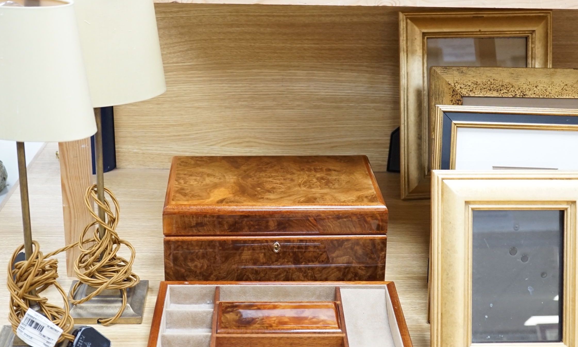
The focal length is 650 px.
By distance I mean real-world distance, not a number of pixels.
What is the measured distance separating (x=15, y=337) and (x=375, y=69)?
875mm

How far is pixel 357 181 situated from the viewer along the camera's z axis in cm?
104

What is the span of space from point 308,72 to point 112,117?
1.41ft

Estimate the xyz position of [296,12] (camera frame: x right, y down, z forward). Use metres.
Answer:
(0.01, -0.32, 1.32)

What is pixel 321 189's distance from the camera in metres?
1.01

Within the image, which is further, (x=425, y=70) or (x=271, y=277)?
(x=425, y=70)

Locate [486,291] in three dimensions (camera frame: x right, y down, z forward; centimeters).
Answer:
(25, 15, 83)

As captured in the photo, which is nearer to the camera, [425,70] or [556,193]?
[556,193]

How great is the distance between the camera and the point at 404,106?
48.8 inches

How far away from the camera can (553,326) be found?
822mm

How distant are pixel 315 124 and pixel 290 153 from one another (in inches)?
3.3

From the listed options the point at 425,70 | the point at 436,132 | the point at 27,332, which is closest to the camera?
the point at 27,332

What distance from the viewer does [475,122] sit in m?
0.94

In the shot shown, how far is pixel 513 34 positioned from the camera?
1211 millimetres

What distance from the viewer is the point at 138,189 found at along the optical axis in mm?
1350

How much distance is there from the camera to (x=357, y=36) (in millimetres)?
1340

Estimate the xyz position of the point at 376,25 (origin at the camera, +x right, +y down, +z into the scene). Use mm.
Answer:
(178, -302, 1330)

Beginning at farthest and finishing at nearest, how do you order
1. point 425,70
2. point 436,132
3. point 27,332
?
point 425,70
point 436,132
point 27,332

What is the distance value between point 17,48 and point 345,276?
0.56 meters

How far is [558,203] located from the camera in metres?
0.83

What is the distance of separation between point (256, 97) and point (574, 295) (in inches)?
30.6

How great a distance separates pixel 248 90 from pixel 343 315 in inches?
25.3

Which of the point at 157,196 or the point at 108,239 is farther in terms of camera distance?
the point at 157,196
